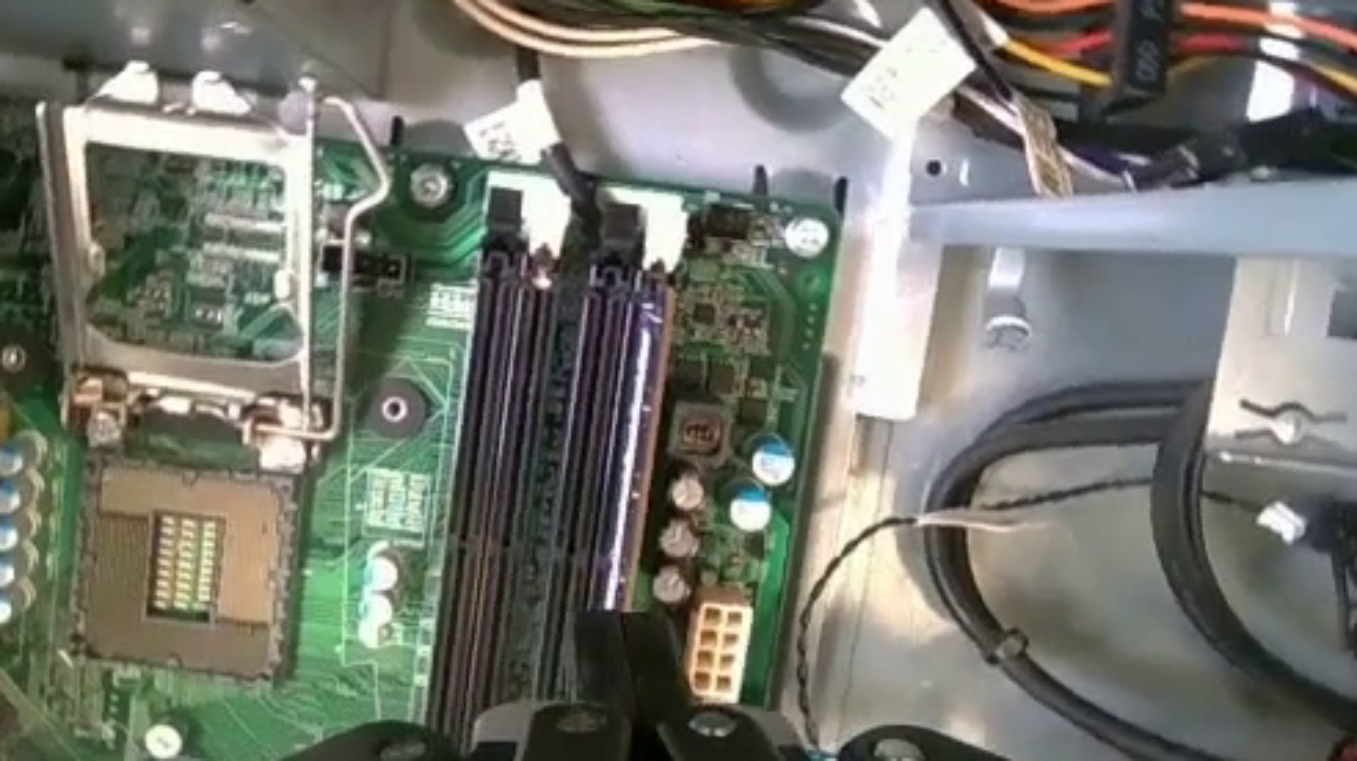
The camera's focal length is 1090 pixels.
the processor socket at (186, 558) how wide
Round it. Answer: The processor socket at (186, 558): about 4 cm.
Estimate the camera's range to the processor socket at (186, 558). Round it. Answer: Roughly 21 cm.
